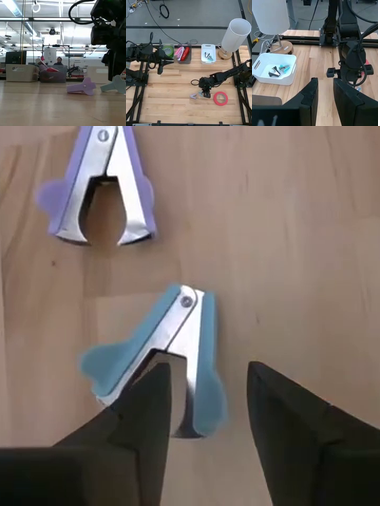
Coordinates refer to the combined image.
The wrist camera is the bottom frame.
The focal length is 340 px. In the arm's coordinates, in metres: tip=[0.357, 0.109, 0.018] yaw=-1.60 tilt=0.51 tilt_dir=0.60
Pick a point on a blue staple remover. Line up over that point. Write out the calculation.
Blue staple remover: pixel (162, 352)
Where the gripper would land: (222, 371)
Gap right in the picture ≈ -0.021 m
Gap up in the picture ≈ 0.007 m
Picture right, in the arm's axes = (cos(yaw), sin(yaw)) = (cos(-1.60), sin(-1.60)) = (-0.029, -1.000)
Picture up, in the arm's axes = (-sin(yaw), cos(yaw)) = (1.000, -0.029)
Move = gap right * picture right + gap up * picture up = -0.021 * (-0.029, -1.000) + 0.007 * (1.000, -0.029) = (0.008, 0.021) m
Target = tip + move = (0.357, 0.109) + (0.008, 0.021) = (0.365, 0.130) m
Distance to move = sqrt(0.008^2 + 0.021^2) = 0.022 m
Lined up before the move (within 0.02 m)? 0.022 >= 0.02, so no
